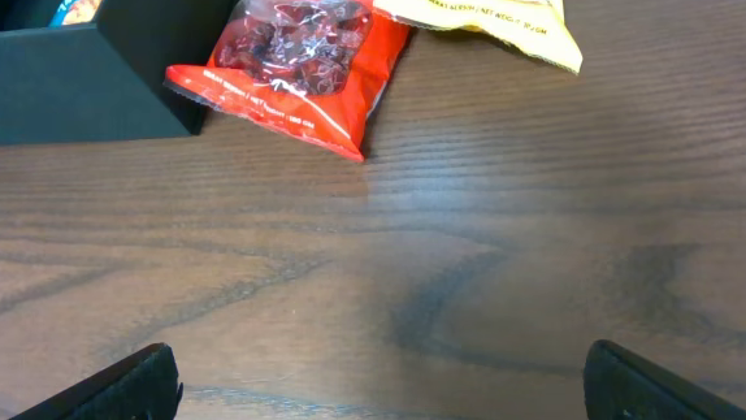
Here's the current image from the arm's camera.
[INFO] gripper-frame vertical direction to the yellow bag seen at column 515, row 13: up
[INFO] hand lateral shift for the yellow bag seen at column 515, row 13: 2.7 in right
